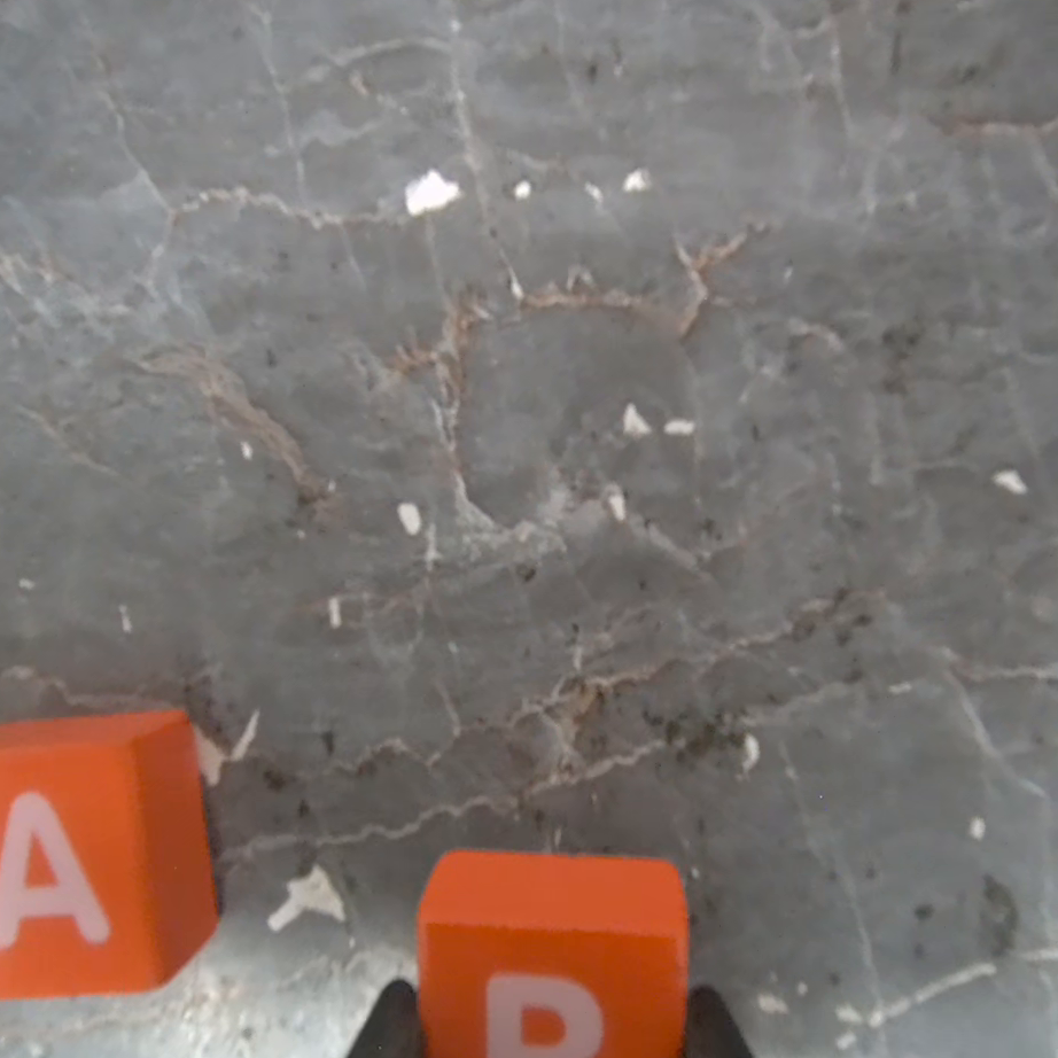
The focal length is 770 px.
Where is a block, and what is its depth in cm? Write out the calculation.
Pixel: (554, 940)
Edges: (421, 1014), (684, 1025)
Size in the image = √((684 − 421)² + (1025 − 1014)²) = 263 px
Actual size ≈ 2.8 cm
Distance = focal length × actual size ÷ size in the image = 770 × 2.8 ÷ 263 = 8.2 cm
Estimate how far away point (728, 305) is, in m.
0.10
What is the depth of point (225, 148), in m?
0.10
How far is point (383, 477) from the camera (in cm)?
10.1
